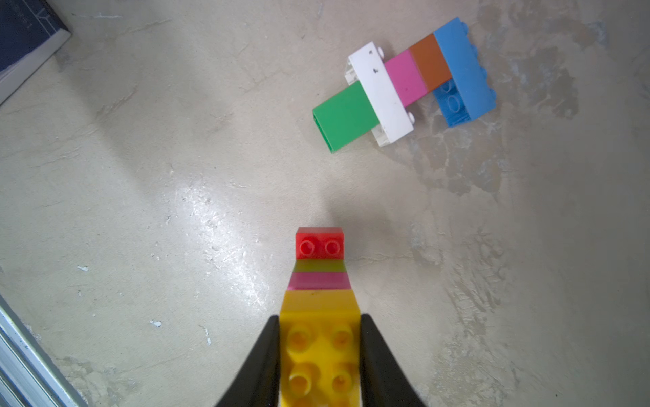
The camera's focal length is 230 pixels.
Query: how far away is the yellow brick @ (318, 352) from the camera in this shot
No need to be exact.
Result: 3 in
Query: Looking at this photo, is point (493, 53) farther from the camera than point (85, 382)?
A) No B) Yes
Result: A
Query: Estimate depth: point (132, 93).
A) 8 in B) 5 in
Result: A
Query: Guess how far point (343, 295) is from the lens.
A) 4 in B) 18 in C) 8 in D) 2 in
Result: A
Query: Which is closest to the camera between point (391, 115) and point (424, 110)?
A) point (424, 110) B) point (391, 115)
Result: B
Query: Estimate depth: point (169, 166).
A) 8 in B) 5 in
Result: A
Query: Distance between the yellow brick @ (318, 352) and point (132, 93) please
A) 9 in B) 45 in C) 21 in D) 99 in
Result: A
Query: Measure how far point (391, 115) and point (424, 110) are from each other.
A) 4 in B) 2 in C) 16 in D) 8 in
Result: B
